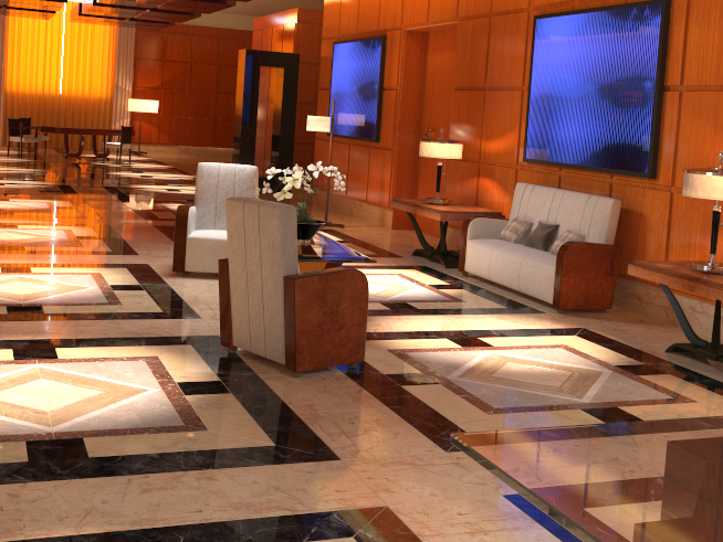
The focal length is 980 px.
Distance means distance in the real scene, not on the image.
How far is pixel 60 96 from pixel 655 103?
21986 millimetres

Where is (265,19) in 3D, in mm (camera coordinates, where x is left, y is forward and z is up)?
(2090, 20959, 5489)

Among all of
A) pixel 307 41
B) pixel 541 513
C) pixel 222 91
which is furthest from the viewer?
pixel 222 91

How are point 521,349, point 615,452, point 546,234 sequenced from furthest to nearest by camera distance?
point 546,234 > point 521,349 > point 615,452

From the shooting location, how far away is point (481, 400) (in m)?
5.36

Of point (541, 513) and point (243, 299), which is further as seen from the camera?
point (243, 299)

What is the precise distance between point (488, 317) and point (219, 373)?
273cm

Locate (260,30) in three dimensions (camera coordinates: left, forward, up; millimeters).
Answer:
(2243, 21292, 5326)

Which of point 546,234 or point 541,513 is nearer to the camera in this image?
point 541,513

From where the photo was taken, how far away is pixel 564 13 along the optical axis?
898 cm

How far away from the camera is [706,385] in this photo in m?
5.99

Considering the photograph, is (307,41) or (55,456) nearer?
(55,456)

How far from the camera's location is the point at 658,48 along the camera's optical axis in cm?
775

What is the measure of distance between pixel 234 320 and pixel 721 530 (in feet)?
13.8

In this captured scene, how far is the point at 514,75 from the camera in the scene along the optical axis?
32.6 ft

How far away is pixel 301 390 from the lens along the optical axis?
531 cm

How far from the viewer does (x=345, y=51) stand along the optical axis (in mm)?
14349

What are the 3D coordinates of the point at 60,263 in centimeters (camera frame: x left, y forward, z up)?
(266, 870, 7)

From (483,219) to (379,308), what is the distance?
7.17ft

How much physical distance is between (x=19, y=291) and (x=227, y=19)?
2199cm

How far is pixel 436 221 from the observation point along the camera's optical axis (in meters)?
12.5

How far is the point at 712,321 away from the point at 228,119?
2259 cm

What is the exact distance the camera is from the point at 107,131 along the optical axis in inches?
891
